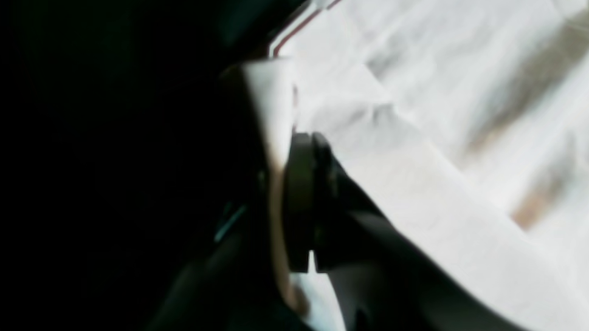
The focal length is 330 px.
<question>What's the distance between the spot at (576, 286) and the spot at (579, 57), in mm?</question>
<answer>127 mm</answer>
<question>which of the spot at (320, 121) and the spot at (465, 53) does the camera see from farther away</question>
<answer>the spot at (465, 53)</answer>
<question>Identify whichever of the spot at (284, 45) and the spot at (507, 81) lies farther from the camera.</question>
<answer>the spot at (507, 81)</answer>
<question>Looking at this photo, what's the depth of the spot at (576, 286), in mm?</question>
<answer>170 mm</answer>
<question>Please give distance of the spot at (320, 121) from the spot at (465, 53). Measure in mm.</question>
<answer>87 mm</answer>
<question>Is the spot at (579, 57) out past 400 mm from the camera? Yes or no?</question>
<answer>no</answer>
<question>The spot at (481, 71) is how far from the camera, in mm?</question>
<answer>166 mm</answer>
